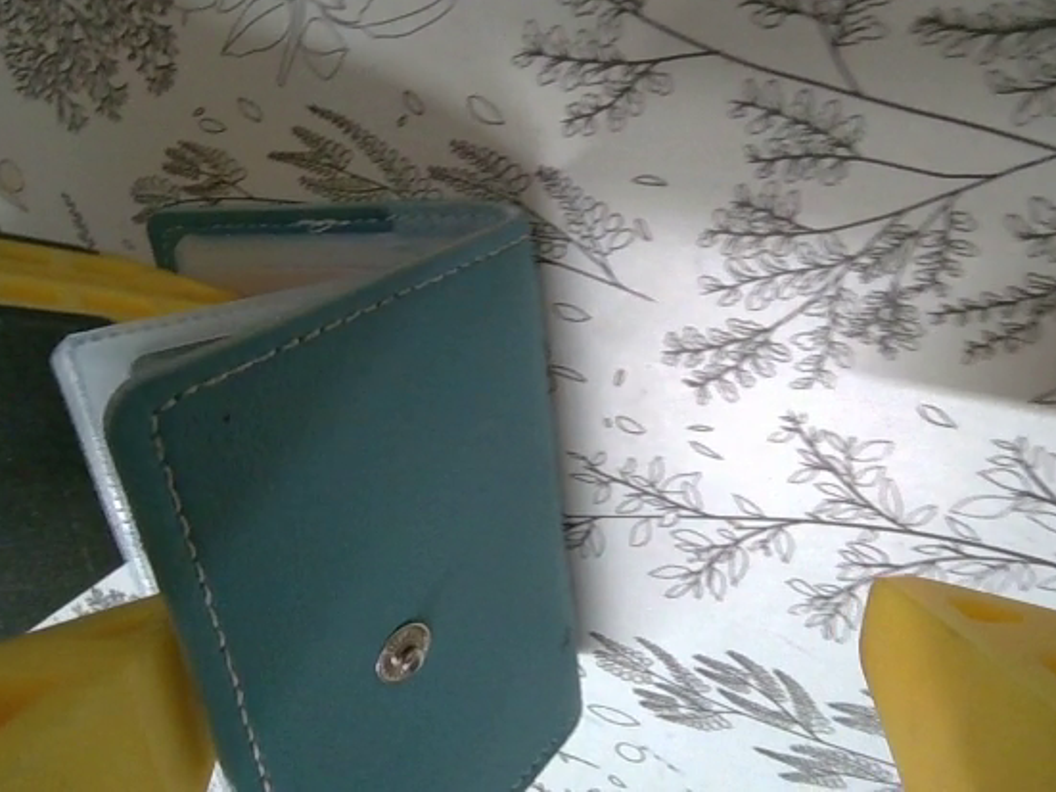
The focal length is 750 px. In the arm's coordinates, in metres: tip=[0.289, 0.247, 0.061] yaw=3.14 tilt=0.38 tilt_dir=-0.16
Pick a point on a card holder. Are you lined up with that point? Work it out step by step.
Card holder: pixel (330, 455)
Where the gripper would land: (645, 431)
Offset right in the image ≈ -0.026 m
Offset up in the image ≈ 0.021 m (measured in the arm's xy plane; from this camera angle, the point appears below the landing spot)
Image right, in the arm's axes = (cos(yaw), sin(yaw)) = (cos(3.14), sin(3.14)) = (-1.000, 0.002)
Image up, in the arm's axes = (-sin(yaw), cos(yaw)) = (-0.002, -1.000)
Move = offset right · image right + offset up · image up = -0.026 · (-1.000, 0.002) + 0.021 · (-0.002, -1.000) = (0.026, -0.021) m
Goal = tip + move = (0.289, 0.247) + (0.026, -0.021) = (0.315, 0.226) m
Length of the move = √(0.026² + (-0.021)²) = 0.033 m
Lined up (within 0.02 m)? 0.033 ≥ 0.02, so no
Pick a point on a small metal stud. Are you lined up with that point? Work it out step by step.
Small metal stud: pixel (407, 649)
Where the gripper would land: (645, 431)
Offset right in the image ≈ -0.022 m
Offset up in the image ≈ -0.013 m
Image right, in the arm's axes = (cos(yaw), sin(yaw)) = (cos(3.14), sin(3.14)) = (-1.000, 0.002)
Image up, in the arm's axes = (-sin(yaw), cos(yaw)) = (-0.002, -1.000)
Move = offset right · image right + offset up · image up = -0.022 · (-1.000, 0.002) + (-0.013) · (-0.002, -1.000) = (0.022, 0.013) m
Goal = tip + move = (0.289, 0.247) + (0.022, 0.013) = (0.311, 0.260) m
Length of the move = √(0.022² + 0.013²) = 0.026 m
Lined up (within 0.02 m)? 0.026 ≥ 0.02, so no
